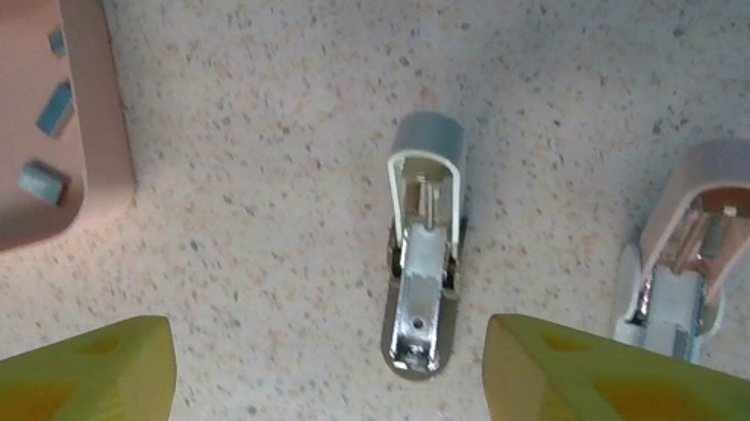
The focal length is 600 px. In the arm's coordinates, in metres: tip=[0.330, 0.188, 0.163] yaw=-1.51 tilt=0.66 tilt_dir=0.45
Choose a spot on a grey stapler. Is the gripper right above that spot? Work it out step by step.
Grey stapler: pixel (423, 241)
Going straight down, the gripper lands at: (427, 269)
Gap right in the picture ≈ -0.001 m
Gap up in the picture ≈ 0.011 m
Picture right, in the arm's axes = (cos(yaw), sin(yaw)) = (cos(-1.51), sin(-1.51)) = (0.061, -0.998)
Picture up, in the arm's axes = (-sin(yaw), cos(yaw)) = (0.998, 0.061)
Move = gap right · picture right + gap up · picture up = -0.001 · (0.061, -0.998) + 0.011 · (0.998, 0.061) = (0.011, 0.002) m
Goal = tip + move = (0.330, 0.188) + (0.011, 0.002) = (0.341, 0.190) m
Distance to move = √(0.011² + 0.002²) = 0.011 m
Lined up (within 0.02 m)? 0.011 < 0.02, so yes
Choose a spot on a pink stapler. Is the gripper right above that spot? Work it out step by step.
Pink stapler: pixel (688, 250)
Going straight down, the gripper lands at: (427, 269)
Gap right in the picture ≈ 0.082 m
Gap up in the picture ≈ 0.008 m
Picture right, in the arm's axes = (cos(yaw), sin(yaw)) = (cos(-1.51), sin(-1.51)) = (0.061, -0.998)
Picture up, in the arm's axes = (-sin(yaw), cos(yaw)) = (0.998, 0.061)
Move = gap right · picture right + gap up · picture up = 0.082 · (0.061, -0.998) + 0.008 · (0.998, 0.061) = (0.013, -0.081) m
Goal = tip + move = (0.330, 0.188) + (0.013, -0.081) = (0.343, 0.107) m
Distance to move = √(0.013² + (-0.081)²) = 0.082 m
Lined up (within 0.02 m)? 0.082 ≥ 0.02, so no
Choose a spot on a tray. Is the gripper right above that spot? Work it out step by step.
Tray: pixel (91, 84)
Going straight down, the gripper lands at: (427, 269)
Gap right in the picture ≈ -0.142 m
Gap up in the picture ≈ 0.078 m
Picture right, in the arm's axes = (cos(yaw), sin(yaw)) = (cos(-1.51), sin(-1.51)) = (0.061, -0.998)
Picture up, in the arm's axes = (-sin(yaw), cos(yaw)) = (0.998, 0.061)
Move = gap right · picture right + gap up · picture up = -0.142 · (0.061, -0.998) + 0.078 · (0.998, 0.061) = (0.069, 0.146) m
Goal = tip + move = (0.330, 0.188) + (0.069, 0.146) = (0.399, 0.334) m
Distance to move = √(0.069² + 0.146²) = 0.161 m
Lined up (within 0.02 m)? 0.161 ≥ 0.02, so no
